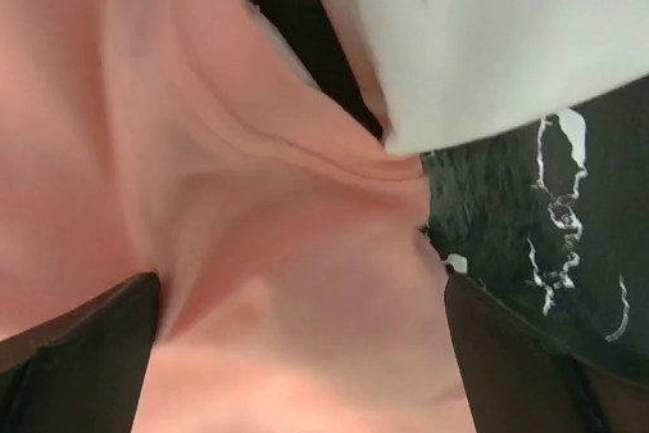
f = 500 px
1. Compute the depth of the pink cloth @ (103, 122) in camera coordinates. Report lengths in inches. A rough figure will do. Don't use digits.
Six inches.
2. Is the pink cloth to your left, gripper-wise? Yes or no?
Yes.
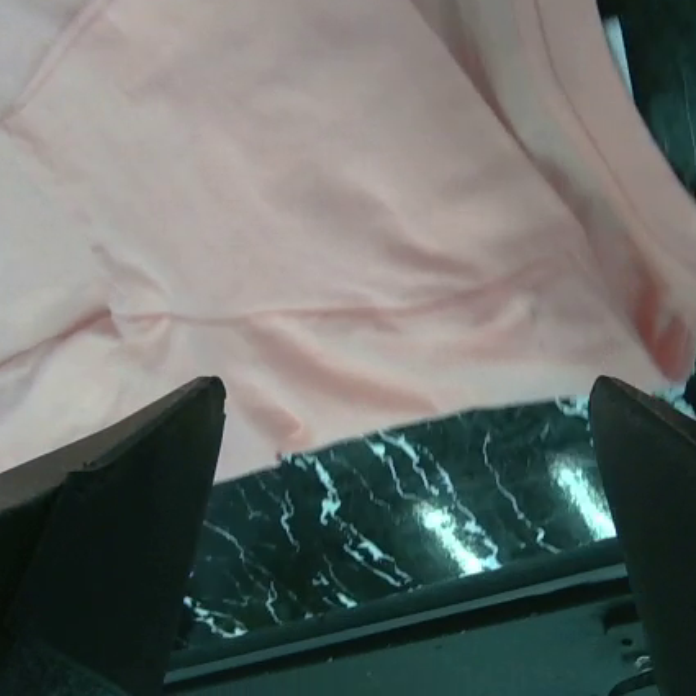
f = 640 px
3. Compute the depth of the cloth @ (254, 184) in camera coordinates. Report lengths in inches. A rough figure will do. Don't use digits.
Ten inches.
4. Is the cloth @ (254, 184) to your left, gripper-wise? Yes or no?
Yes.
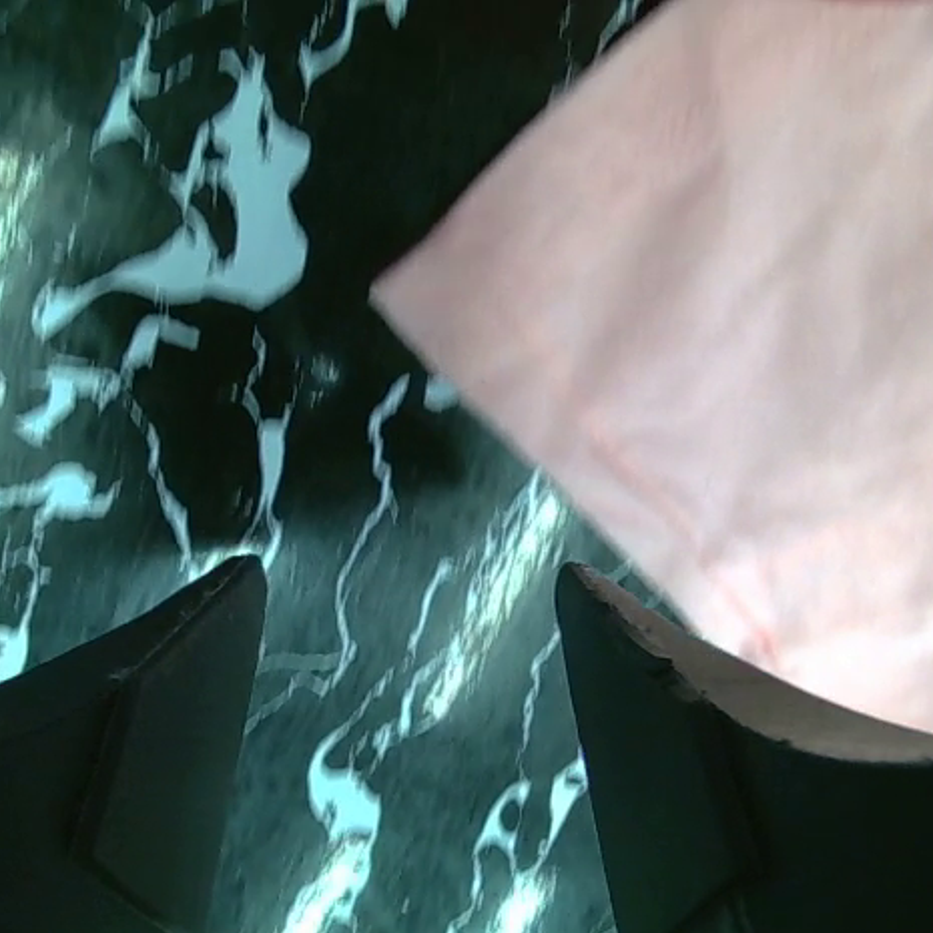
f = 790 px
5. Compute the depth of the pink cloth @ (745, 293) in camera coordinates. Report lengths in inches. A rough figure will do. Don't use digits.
Seven inches.
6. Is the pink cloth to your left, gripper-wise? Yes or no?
No.
